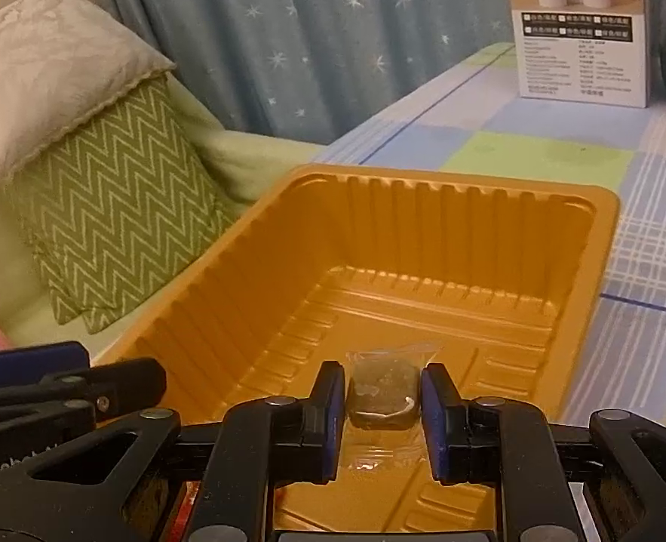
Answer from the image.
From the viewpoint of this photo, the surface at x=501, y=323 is 30.6cm away.
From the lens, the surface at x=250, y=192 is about 113.0cm away.
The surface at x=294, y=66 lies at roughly 107.1cm from the camera.
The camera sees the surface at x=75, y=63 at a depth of 91.4cm.
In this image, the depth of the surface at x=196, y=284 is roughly 30.5cm.
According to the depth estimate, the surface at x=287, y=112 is 114.7cm from the camera.
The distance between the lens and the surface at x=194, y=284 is 30.5cm.
